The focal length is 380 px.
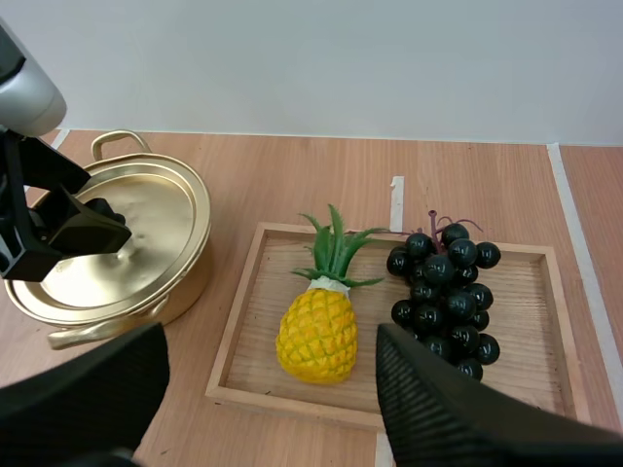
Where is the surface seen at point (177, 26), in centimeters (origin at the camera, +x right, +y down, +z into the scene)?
(-13.4, -20.4, 36.2)

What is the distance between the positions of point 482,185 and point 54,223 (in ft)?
1.221

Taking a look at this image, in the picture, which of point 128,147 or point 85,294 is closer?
point 85,294

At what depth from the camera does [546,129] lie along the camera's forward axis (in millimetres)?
393

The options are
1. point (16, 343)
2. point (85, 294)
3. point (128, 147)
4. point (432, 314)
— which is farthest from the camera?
point (128, 147)

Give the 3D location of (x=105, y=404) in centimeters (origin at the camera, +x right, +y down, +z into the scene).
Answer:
(-4.7, 3.7, 8.3)

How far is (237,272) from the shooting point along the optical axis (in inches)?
14.13

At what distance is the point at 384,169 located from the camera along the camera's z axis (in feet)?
1.353

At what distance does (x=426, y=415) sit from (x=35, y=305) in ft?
0.997

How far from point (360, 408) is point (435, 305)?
0.093 meters

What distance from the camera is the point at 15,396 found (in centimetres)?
6.6

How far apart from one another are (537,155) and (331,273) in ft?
0.920

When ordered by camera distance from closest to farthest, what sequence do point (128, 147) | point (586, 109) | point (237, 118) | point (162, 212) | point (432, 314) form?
point (432, 314)
point (162, 212)
point (586, 109)
point (237, 118)
point (128, 147)

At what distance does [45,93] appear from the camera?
0.599ft

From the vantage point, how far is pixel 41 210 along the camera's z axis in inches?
9.79

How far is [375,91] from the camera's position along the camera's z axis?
388 mm

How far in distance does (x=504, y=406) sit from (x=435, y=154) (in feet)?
1.259

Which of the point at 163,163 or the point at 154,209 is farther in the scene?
the point at 163,163

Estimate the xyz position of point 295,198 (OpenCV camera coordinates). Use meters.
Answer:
(-0.022, -0.041, 0.403)

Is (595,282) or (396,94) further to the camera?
(396,94)

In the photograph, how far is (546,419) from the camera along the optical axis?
0.204 feet

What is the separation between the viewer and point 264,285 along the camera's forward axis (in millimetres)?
338

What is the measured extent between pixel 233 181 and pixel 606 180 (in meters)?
0.388
